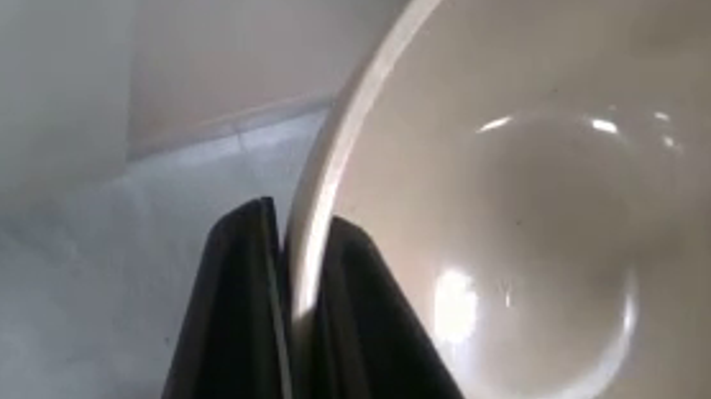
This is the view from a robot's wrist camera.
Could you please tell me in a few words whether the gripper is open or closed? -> Closed on a rim
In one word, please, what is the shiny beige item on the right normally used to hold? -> Food
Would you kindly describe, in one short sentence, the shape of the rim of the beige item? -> The rim is smoothly curved, like part of a circle.
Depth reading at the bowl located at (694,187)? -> 18.9 cm
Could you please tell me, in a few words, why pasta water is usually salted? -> To season the pasta
